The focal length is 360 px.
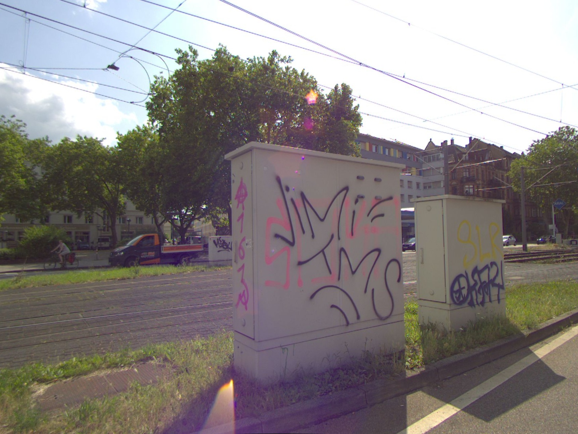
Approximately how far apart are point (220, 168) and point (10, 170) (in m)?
27.6

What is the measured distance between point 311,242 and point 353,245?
57cm

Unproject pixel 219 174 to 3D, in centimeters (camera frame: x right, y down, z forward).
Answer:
(-621, -370, 3194)

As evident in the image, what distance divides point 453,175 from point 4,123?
75.7 meters

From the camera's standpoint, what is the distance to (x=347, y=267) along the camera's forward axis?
374 centimetres

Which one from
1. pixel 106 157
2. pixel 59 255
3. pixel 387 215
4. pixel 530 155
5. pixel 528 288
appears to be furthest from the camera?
pixel 530 155

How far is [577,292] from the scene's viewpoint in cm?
757

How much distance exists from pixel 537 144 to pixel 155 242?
77727 millimetres

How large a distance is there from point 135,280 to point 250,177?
9763 mm

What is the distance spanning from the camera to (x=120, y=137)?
5341 cm

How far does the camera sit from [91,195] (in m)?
51.7

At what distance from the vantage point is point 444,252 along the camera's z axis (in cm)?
481

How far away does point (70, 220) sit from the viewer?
232 ft

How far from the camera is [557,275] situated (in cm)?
1070

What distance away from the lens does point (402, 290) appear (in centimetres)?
874

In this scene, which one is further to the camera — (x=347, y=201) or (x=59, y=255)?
(x=59, y=255)

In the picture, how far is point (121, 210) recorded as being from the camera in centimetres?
6406

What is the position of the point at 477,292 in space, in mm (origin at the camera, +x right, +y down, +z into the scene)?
(2742, 1056, 5225)

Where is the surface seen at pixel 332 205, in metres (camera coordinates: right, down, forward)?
(0.45, -0.11, 3.70)

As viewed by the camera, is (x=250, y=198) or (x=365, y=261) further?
(x=365, y=261)

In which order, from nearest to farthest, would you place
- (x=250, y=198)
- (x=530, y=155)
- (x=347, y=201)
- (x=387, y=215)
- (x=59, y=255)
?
(x=250, y=198) < (x=347, y=201) < (x=387, y=215) < (x=59, y=255) < (x=530, y=155)

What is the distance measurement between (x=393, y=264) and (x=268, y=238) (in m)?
1.70

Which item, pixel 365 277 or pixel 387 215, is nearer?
pixel 365 277
